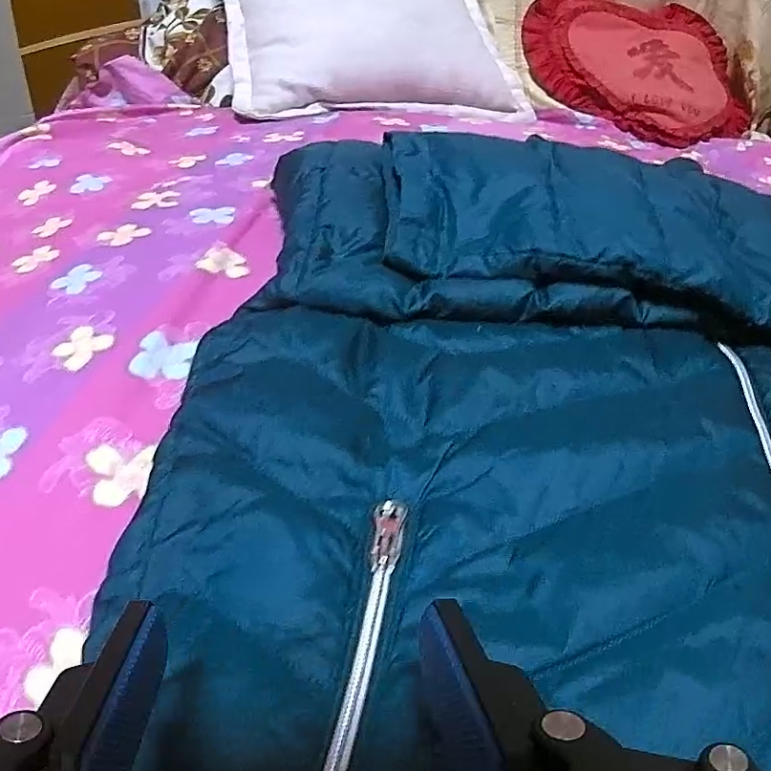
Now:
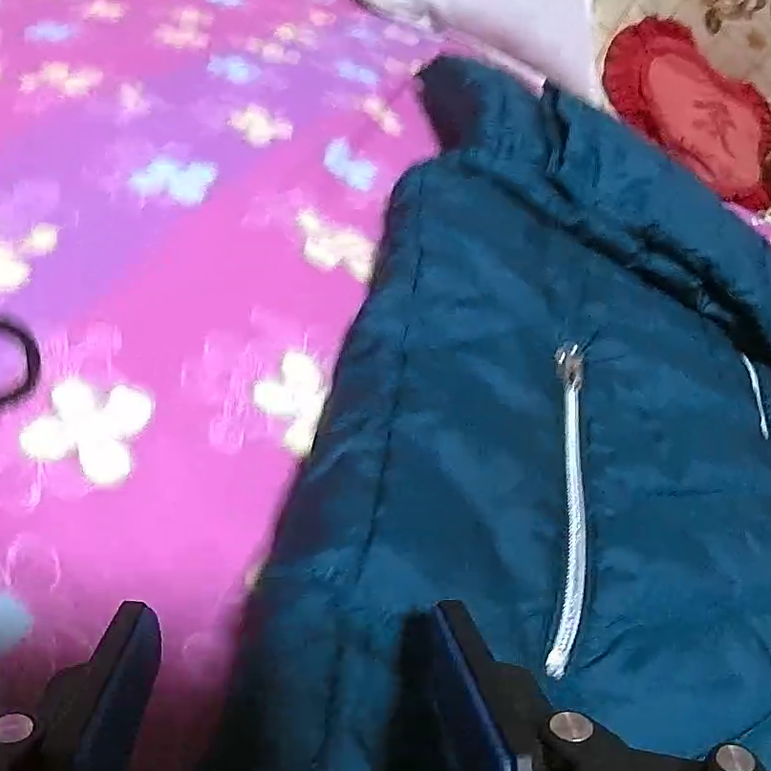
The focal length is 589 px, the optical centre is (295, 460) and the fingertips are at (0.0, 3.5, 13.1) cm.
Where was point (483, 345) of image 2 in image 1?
[242, 565]
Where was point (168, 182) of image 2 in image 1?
out of view
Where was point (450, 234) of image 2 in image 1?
[218, 421]
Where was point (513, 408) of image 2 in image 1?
[267, 640]
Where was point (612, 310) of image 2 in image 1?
[480, 404]
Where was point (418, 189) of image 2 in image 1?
[201, 366]
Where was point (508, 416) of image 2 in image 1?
[263, 654]
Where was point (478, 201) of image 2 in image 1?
[280, 345]
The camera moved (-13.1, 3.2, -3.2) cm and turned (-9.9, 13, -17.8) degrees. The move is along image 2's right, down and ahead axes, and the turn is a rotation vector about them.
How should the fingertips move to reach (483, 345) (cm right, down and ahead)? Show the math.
Same point in image 1: (242, 565)
Lens distortion: small
With the camera's turn undone = (242, 565) rotated by (9.9, -13, 17.8) degrees = (90, 423)
Shift in x = 90 − 483 = -393 px
Pixels from centre = 90 − 295 = -205 px
Depth = (focal length × move right − pixels from centre × move ahead) ÷ shift = (589 × (-13.1) − (-205) × (-3.2)) ÷ (-393) = (-7715.9 − 656) ÷ (-393) = -8371.9 ÷ (-393) = 21.3 cm
Right of the camera ≈ 7.2 cm
Down from the camera ≈ -4.4 cm
From the fingertips = (right, down, depth) − fingertips = (7.2, -4.4, 21.3) − (0.0, 3.5, 13.1) = (7.2, -7.9, 8.2) cm
Would closing now pinch that exact spot? no
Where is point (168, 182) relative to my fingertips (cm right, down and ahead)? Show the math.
Same point in image 1: out of view, so can't triangulate
Estimated depth ≈ 23.9 cm
Right of the camera ≈ -5.7 cm
Down from the camera ≈ -12.5 cm
From the fingertips = (right, down, depth) − fingertips = (-5.7, -12.5, 23.9) − (0.0, 3.5, 13.1) = (-5.7, -16.0, 10.8) cm
Would closing now pinch that exact spot? no
